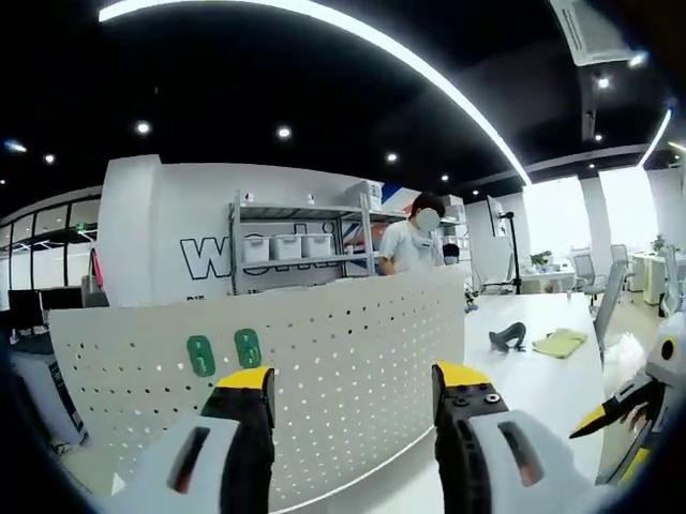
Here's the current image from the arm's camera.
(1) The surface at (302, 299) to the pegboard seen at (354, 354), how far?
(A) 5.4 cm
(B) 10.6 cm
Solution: B
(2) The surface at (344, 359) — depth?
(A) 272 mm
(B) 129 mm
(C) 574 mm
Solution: A
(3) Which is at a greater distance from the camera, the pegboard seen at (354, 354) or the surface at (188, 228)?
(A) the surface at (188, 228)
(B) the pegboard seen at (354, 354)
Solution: A
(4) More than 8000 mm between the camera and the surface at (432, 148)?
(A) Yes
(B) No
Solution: B
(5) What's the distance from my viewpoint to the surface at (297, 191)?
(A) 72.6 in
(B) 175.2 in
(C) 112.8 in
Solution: C
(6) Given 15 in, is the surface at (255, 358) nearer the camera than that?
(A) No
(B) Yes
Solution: B
